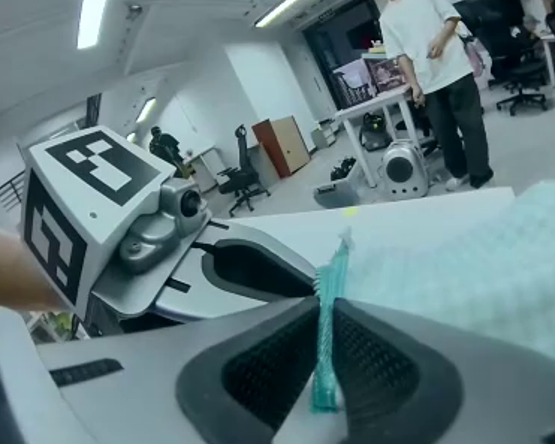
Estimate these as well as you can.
Estimate depth: point (521, 190). I need it in meters. Just the number. 0.9
What depth does the camera see point (301, 8) at (meters)? Just the number. 3.2
Quick one: depth of point (231, 59) (meters)? Just the number. 3.1
